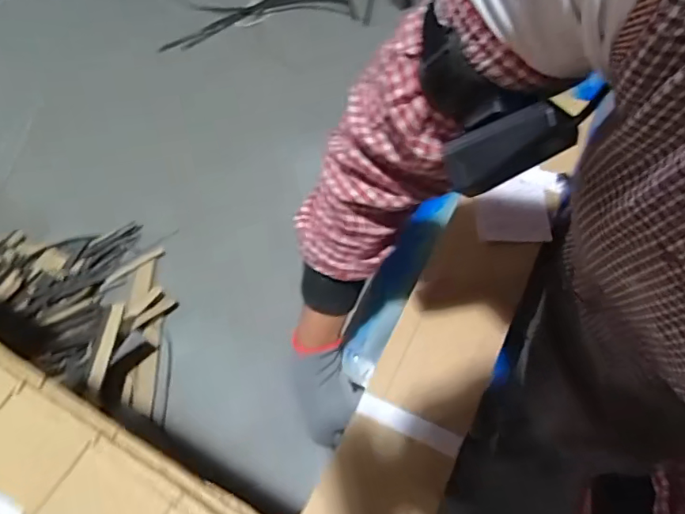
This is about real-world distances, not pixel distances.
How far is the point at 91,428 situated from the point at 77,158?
1.564 meters

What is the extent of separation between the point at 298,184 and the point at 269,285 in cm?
41.2

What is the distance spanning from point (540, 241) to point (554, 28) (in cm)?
33.6

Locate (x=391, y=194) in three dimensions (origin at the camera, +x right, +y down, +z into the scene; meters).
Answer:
(0.036, -0.046, 0.380)

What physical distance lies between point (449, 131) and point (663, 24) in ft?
0.446

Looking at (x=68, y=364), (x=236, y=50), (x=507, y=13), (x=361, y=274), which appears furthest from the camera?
(x=236, y=50)

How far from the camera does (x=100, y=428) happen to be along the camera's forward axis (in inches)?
19.43

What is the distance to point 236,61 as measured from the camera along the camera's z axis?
1911 mm

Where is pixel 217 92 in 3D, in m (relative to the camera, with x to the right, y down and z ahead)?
(-0.462, -0.608, 1.880)

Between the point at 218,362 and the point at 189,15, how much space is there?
1418 mm

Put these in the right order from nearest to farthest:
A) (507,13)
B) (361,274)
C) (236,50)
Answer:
1. (507,13)
2. (361,274)
3. (236,50)

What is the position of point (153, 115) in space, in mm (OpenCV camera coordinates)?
(-684, -515, 1840)

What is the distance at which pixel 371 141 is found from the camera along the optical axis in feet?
1.156

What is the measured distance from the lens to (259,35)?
195.7 centimetres

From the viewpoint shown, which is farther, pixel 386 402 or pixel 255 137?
pixel 255 137

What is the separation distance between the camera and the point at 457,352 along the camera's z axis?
0.491m

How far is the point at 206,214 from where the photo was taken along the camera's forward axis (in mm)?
1702

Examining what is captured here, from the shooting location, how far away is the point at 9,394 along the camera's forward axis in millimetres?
494

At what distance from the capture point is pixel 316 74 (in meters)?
1.885

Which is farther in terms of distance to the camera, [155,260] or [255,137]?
[255,137]

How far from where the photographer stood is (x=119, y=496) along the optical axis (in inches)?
17.59

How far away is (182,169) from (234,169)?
0.181m

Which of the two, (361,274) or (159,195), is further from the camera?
(159,195)
